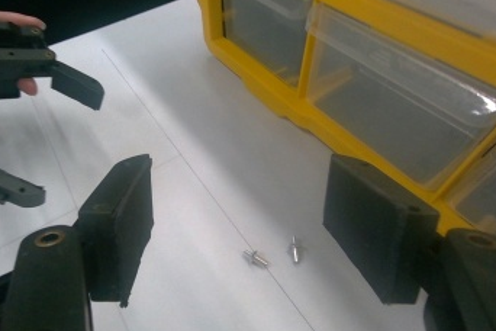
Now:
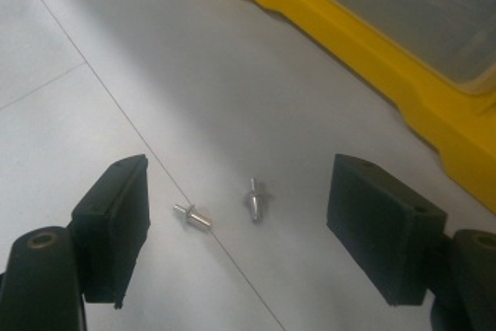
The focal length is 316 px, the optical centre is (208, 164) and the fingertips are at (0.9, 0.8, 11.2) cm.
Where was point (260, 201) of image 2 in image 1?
[298, 251]
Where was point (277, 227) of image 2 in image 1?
[310, 267]
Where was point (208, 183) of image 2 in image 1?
[264, 238]
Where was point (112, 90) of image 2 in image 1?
[198, 174]
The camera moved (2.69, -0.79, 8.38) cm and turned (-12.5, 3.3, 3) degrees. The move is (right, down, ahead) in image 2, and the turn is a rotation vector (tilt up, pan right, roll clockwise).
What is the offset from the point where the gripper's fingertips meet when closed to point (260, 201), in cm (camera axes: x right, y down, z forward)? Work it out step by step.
Same point in image 1: (298, 251)
Lens distortion: small
Corrected for the turn = (298, 251) rotated by (12.5, -3.3, -3) degrees = (278, 175)
Parallax in y = 175 − 201 = -26 px
Pixels from centre = 175 − 164 = 11 px
Depth = (focal length × move down − pixels from centre × move ahead) / parallax = (316 × (-0.79) − 11 × 8.38) / (-26) = (-249.64 − 92.18) / (-26) = -341.82 / (-26) = 13.1 cm
Right of the camera = (x − centre x) × depth / focal length = (260 − 208) × 13.1 / 316 = 2.2 cm
Down from the camera = (y − centre y) × depth / focal length = (201 − 164) × 13.1 / 316 = 1.5 cm
Offset = (right, down, depth) − fingertips = (2.2, 1.5, 13.1) − (0.9, 0.8, 11.2) = (1.3, 0.7, 1.9) cm
Is that point where the fingertips would close? no
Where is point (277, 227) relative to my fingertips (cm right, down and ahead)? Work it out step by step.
Same point in image 1: (310, 267)
Lens distortion: small
Corrected for the turn = (310, 267) rotated by (12.5, -3.3, -3) degrees = (289, 189)
Parallax in y = 189 − 227 = -38 px
Pixels from centre = 189 − 164 = 25 px
Depth = (focal length × move down − pixels from centre × move ahead) / parallax = (316 × (-0.79) − 25 × 8.38) / (-38) = (-249.64 − 209.5) / (-38) = -459.14 / (-38) = 12.1 cm
Right of the camera = (x − centre x) × depth / focal length = (277 − 208) × 12.1 / 316 = 2.6 cm
Down from the camera = (y − centre y) × depth / focal length = (227 − 164) × 12.1 / 316 = 2.4 cm
Offset = (right, down, depth) − fingertips = (2.6, 2.4, 12.1) − (0.9, 0.8, 11.2) = (1.7, 1.6, 0.9) cm
Is that point where the fingertips would close? maybe
